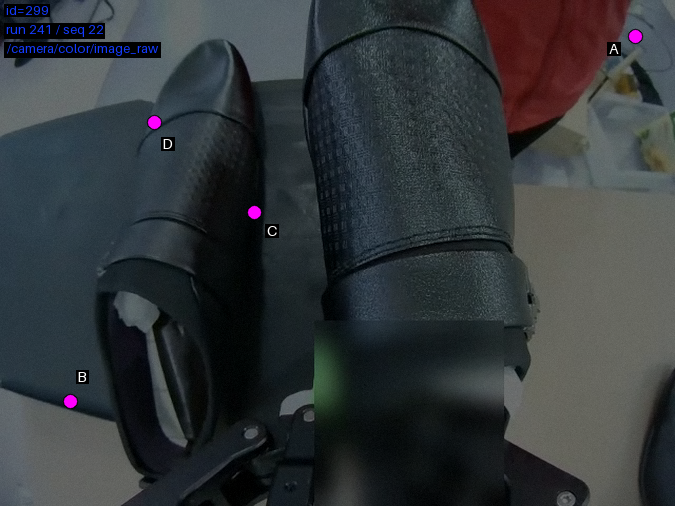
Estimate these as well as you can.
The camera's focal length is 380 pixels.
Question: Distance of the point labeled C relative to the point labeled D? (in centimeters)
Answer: 8.8

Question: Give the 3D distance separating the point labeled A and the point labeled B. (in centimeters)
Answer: 229.9

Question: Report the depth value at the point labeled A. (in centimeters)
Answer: 123.5

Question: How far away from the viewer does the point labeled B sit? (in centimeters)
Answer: 25.8

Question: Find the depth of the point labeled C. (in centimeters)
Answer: 23.1

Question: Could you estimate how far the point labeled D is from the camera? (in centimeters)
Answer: 21.1

